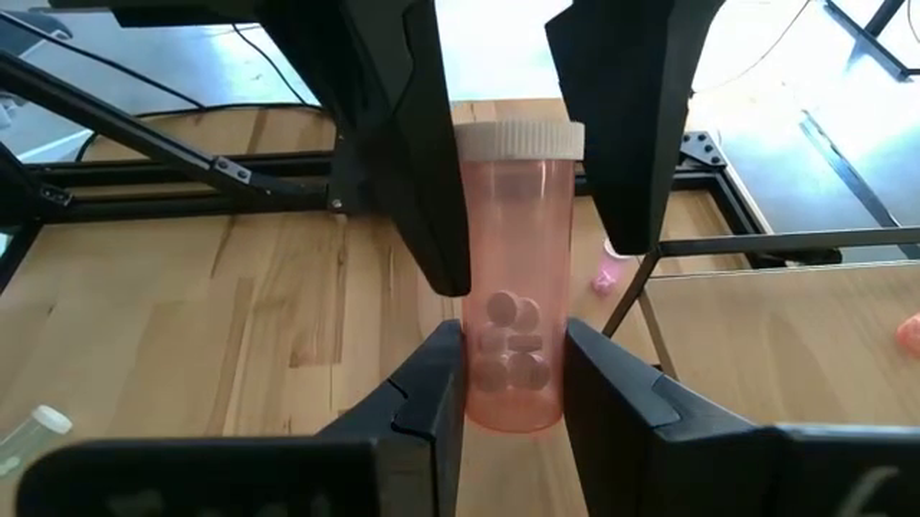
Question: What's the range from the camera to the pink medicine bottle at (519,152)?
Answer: 3.4in

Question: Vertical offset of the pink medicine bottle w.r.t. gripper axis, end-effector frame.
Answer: up 1.7in

